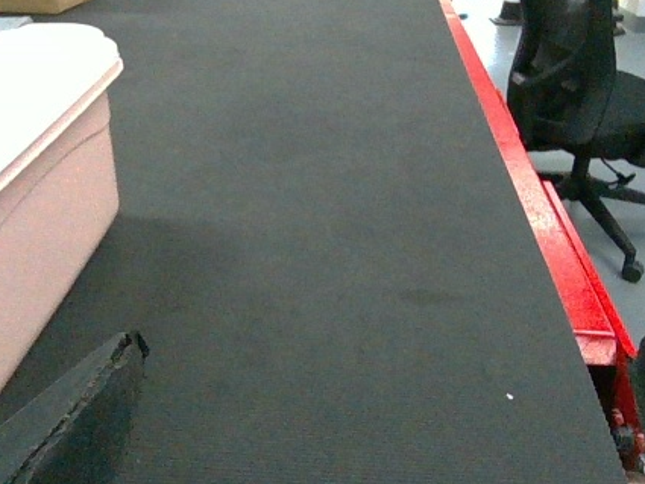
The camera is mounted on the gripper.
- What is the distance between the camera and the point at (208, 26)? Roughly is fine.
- 1.08m
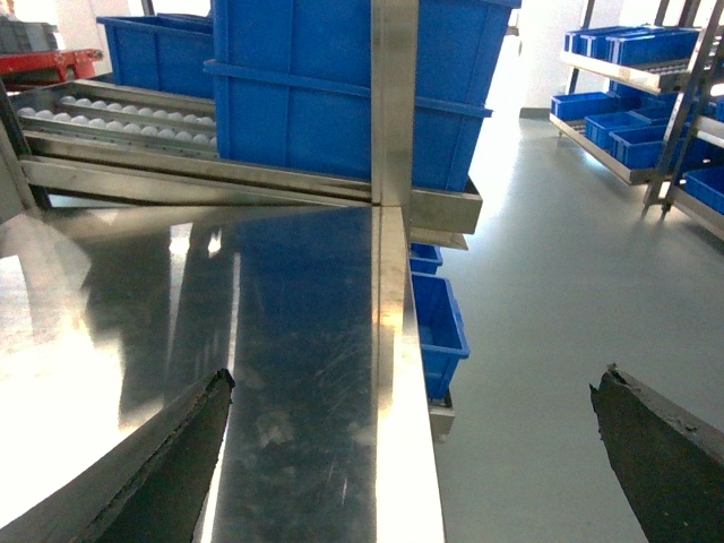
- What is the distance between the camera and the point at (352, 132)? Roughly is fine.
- 0.77m
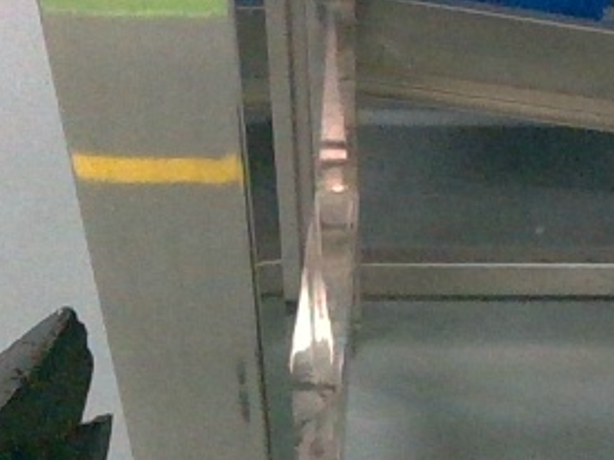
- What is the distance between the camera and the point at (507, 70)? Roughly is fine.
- 0.82m
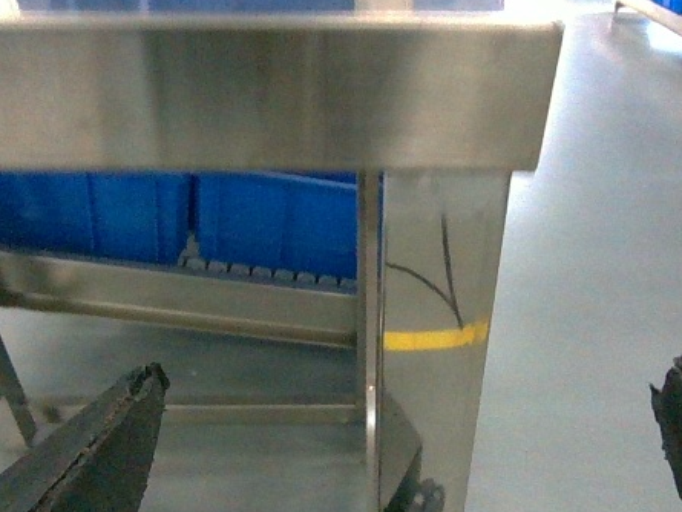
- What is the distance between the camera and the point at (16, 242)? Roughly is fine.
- 0.96m
